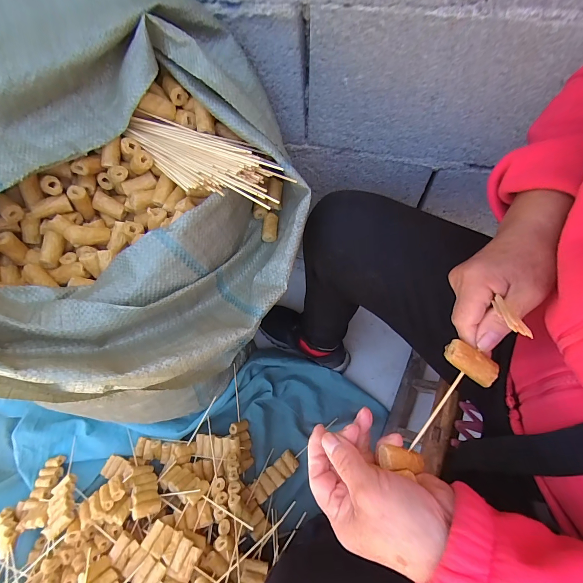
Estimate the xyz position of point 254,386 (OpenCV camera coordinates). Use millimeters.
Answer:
(-82, 210, 691)

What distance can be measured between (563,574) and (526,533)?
0.03m

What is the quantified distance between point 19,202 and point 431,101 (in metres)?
0.56

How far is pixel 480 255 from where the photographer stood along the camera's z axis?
0.879 ft

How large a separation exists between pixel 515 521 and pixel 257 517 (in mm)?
524

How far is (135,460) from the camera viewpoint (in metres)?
0.65

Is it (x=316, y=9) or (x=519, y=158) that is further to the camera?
(x=316, y=9)

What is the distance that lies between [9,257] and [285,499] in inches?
23.84

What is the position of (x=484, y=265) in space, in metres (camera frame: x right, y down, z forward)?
(0.158, -0.021, 0.255)

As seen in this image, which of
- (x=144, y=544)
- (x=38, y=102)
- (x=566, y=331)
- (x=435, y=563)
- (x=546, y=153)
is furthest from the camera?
(x=144, y=544)

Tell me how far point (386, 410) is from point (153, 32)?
736 mm

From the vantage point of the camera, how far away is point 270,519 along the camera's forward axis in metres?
0.60

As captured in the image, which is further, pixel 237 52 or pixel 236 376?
pixel 236 376

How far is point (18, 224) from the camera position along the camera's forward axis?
0.38 meters

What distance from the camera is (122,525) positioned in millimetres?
528

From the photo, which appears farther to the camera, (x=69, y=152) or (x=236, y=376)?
(x=236, y=376)

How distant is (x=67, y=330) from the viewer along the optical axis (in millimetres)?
295

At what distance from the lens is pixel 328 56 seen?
0.42m

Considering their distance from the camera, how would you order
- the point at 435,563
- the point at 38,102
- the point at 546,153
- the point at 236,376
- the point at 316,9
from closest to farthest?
the point at 435,563
the point at 546,153
the point at 38,102
the point at 316,9
the point at 236,376

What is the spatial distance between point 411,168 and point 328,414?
529 mm

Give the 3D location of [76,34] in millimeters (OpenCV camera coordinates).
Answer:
(-216, -258, 312)

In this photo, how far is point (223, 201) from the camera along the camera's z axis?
1.114 feet

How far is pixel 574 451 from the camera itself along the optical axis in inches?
9.30
